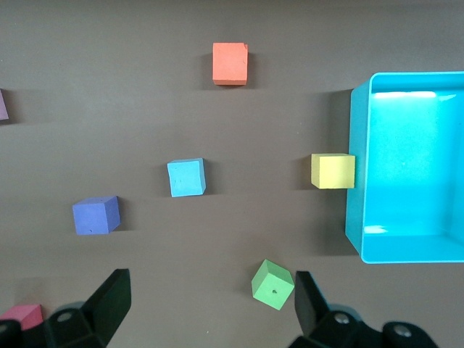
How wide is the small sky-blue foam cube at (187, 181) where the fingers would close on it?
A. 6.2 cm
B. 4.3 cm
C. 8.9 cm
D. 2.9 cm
A

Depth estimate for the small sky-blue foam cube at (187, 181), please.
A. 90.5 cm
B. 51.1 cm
B

